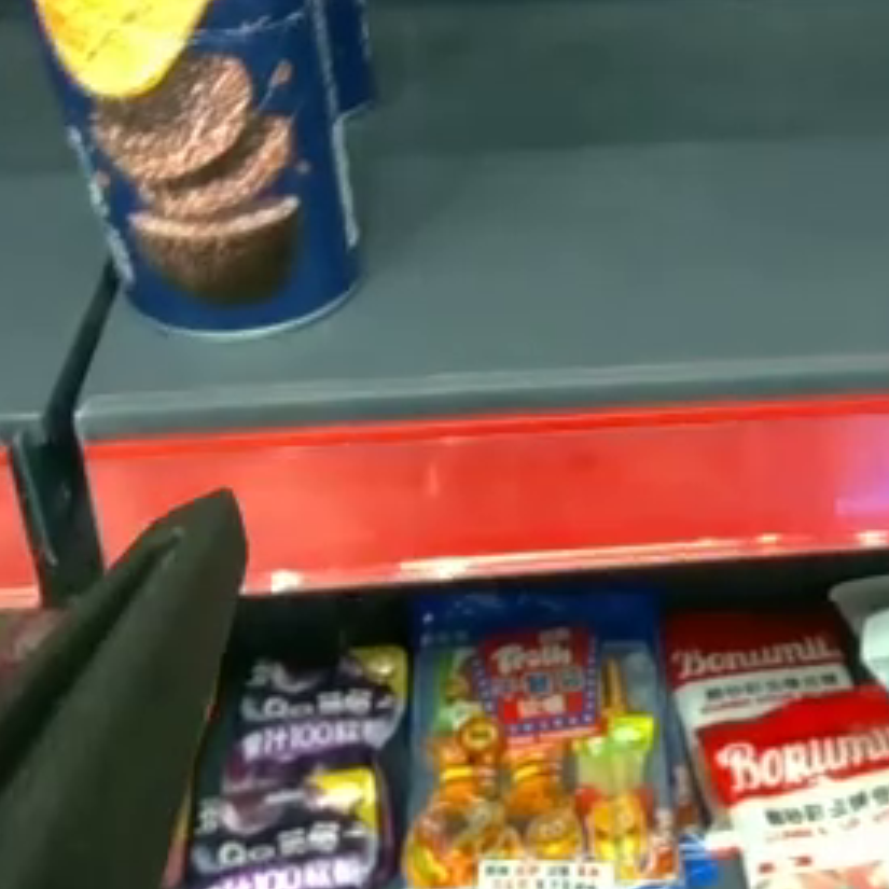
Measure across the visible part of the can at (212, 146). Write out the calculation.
True span ≈ 6.3 cm
Endpoints: (81, 171), (335, 123)
Span in the image = √((335 − 81)² + (171 − 123)²) = 258 px
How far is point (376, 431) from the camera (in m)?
0.257
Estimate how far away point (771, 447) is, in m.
0.266
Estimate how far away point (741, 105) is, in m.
0.390
